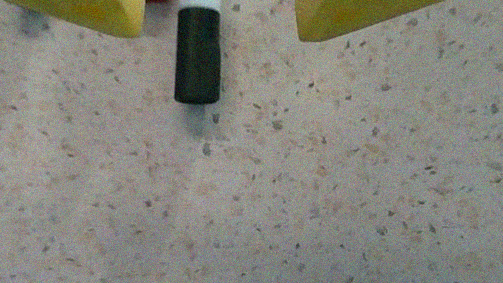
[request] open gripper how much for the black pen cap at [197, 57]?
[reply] 1.5 cm
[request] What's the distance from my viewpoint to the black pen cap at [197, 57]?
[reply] 15.7 cm
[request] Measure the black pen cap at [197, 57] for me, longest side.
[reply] 3.2 cm
